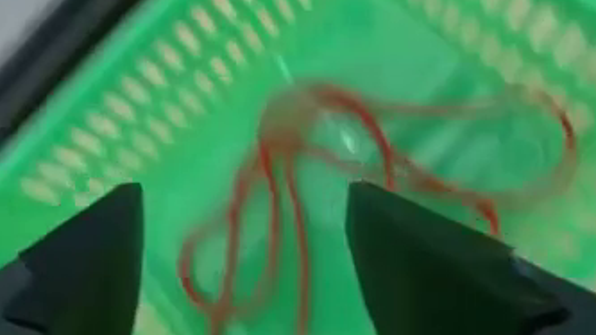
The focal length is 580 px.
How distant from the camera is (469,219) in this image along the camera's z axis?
176mm

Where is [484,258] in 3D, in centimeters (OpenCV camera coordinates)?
(2.3, 1.1, 8.1)

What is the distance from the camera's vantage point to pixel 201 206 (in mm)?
189

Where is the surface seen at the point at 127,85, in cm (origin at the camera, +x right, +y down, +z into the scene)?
(-4.6, -2.2, 15.0)

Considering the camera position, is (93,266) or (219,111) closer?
(93,266)

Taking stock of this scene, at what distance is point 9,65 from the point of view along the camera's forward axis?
7.45 inches

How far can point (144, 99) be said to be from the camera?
15.9cm

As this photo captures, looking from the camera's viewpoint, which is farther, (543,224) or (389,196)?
(543,224)

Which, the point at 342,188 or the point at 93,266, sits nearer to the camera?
the point at 93,266

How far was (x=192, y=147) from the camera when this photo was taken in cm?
18.9

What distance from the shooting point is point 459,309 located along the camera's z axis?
0.077 metres

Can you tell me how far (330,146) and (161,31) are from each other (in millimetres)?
65

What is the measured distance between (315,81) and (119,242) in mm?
116

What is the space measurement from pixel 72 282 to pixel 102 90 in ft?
0.295

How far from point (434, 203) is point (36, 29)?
0.467 feet

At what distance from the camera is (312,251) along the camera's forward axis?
18.3 centimetres

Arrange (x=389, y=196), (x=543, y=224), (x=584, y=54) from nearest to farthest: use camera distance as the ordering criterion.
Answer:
(x=389, y=196) → (x=584, y=54) → (x=543, y=224)

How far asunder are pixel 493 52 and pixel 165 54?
88mm

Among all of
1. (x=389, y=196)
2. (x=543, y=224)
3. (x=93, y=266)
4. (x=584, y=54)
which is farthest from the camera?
(x=543, y=224)

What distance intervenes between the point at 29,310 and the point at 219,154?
0.133 metres

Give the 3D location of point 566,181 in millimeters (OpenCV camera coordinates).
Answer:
(71, 3, 173)

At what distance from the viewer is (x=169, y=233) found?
189 millimetres

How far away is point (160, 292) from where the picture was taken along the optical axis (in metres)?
0.184
